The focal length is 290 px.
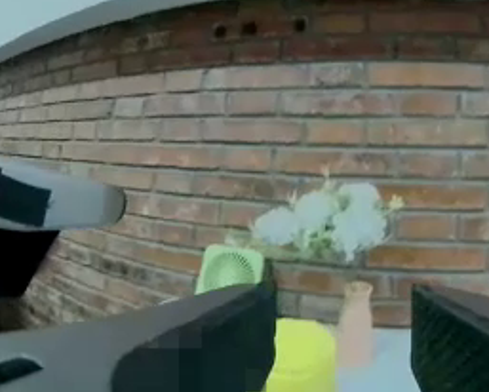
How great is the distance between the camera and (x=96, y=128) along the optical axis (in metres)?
0.823

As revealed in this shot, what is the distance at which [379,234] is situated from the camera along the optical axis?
1.127 ft

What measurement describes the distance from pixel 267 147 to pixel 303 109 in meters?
0.107

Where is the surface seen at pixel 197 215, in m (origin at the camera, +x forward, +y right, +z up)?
(0.673, -0.106, -0.045)

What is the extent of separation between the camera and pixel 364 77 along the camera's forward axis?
1.602 feet

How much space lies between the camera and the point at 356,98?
19.64 inches

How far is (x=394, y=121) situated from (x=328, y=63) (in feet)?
0.589

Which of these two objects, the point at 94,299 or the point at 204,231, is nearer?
the point at 204,231

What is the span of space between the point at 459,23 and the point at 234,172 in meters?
0.561

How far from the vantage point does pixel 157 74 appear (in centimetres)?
71.4

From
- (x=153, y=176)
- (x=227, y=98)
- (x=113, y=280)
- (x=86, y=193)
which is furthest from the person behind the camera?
(x=113, y=280)

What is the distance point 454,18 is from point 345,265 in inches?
21.53

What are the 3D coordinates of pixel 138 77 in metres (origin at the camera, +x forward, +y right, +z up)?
(0.745, -0.293, 0.299)

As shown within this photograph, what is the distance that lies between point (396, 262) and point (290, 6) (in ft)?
1.904

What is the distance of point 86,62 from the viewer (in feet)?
2.784

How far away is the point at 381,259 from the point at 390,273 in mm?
32

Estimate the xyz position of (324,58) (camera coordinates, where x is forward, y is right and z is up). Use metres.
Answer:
(0.522, 0.149, 0.277)

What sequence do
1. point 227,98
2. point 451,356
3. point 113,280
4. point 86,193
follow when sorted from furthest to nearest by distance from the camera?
point 113,280, point 227,98, point 86,193, point 451,356

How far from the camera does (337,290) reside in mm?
542

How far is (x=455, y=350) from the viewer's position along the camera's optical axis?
0.075 meters

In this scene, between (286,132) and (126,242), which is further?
(126,242)

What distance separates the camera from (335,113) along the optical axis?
520 mm

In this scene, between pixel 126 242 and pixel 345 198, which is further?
pixel 126 242
